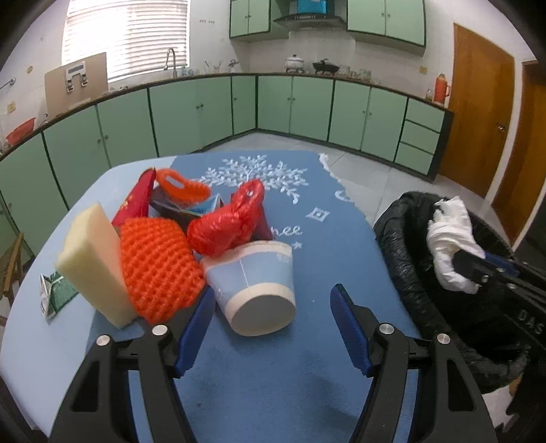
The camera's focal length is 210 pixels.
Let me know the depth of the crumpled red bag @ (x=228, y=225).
0.17 m
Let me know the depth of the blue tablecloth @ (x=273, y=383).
0.12 m
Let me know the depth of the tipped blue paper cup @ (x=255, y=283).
0.14 m
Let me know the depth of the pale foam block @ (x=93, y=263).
0.10 m
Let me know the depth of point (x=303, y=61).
1.89 m
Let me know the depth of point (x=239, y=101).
1.99 m
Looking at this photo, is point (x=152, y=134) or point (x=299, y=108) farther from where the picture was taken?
point (x=299, y=108)
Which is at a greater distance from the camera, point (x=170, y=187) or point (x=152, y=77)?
point (x=152, y=77)
